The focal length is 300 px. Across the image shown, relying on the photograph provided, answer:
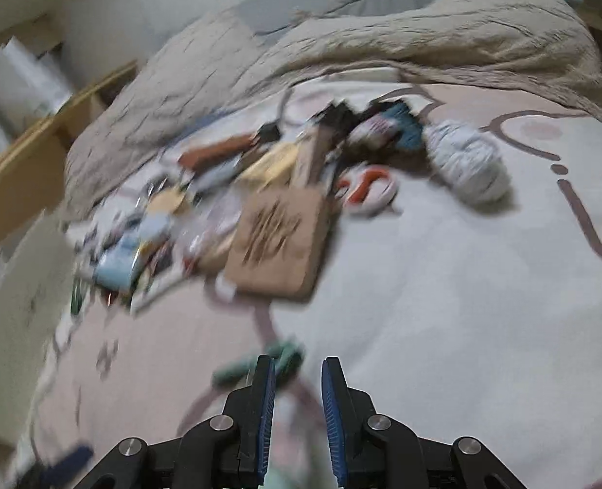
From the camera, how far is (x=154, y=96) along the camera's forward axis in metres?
0.617

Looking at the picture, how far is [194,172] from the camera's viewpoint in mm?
318

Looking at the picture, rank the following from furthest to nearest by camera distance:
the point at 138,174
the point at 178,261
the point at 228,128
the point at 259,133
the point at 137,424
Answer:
the point at 138,174 → the point at 228,128 → the point at 259,133 → the point at 178,261 → the point at 137,424

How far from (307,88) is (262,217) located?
284 mm

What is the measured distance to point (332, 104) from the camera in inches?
9.70

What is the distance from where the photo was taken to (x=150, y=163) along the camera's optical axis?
545 mm

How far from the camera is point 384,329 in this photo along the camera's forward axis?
0.461 feet

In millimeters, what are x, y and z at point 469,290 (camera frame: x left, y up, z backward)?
(-86, -20, -134)

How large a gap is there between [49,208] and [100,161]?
22.77 inches

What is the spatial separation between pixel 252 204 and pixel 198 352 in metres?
0.108

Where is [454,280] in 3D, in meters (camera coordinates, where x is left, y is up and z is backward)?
(-0.080, -0.016, -0.141)

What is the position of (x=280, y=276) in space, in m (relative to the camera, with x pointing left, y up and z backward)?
(0.012, -0.019, -0.178)

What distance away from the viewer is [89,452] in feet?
0.482

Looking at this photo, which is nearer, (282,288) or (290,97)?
(282,288)

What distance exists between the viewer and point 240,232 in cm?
20.7

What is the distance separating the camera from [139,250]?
0.891 ft

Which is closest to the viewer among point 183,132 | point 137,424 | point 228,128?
point 137,424

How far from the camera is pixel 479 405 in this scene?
0.095 metres

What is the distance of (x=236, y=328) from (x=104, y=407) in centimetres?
13.6

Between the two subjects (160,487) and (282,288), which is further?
(282,288)

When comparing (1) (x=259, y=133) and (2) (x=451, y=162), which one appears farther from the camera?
(1) (x=259, y=133)

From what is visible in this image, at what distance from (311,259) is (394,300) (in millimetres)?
56

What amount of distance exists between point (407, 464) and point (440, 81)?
0.404 metres
